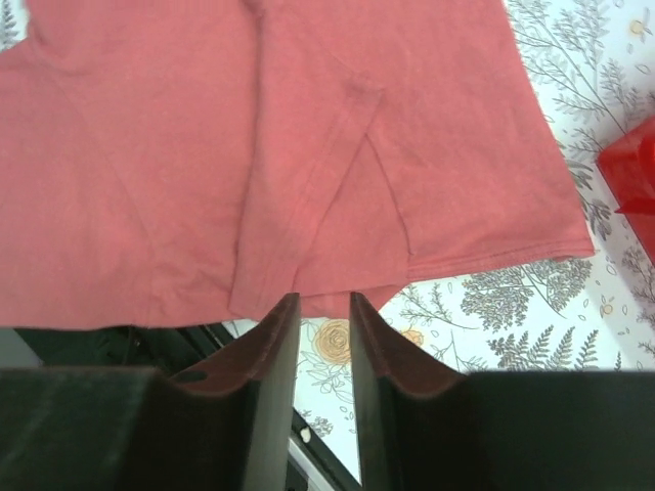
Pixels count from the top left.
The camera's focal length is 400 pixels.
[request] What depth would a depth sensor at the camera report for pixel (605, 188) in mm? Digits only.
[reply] 304
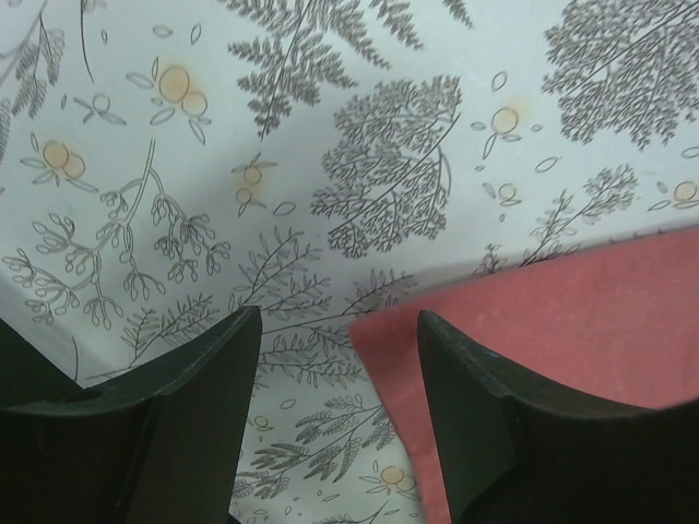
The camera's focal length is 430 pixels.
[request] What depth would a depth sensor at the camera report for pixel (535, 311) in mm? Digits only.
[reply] 170
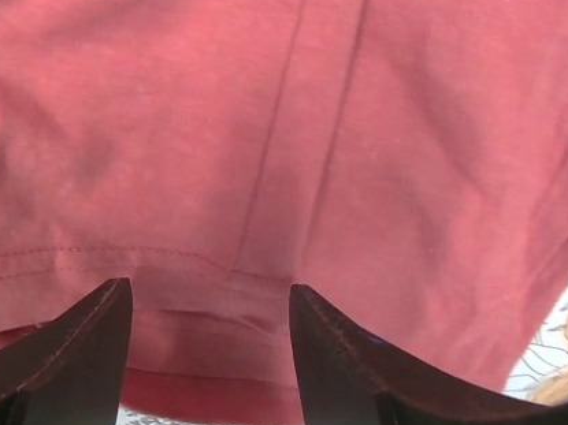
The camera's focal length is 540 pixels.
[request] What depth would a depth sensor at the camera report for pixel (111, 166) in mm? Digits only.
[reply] 140
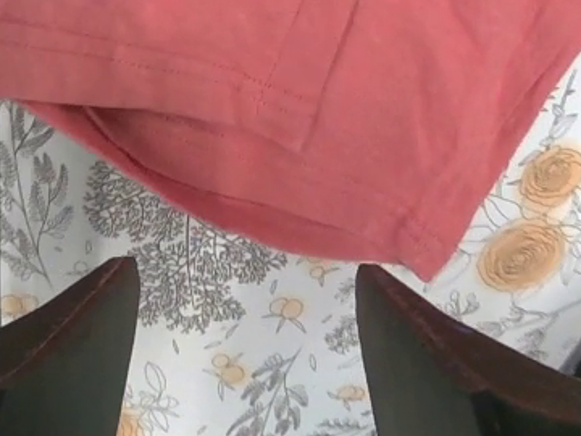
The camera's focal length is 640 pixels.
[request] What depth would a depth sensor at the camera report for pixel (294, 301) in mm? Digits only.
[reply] 282
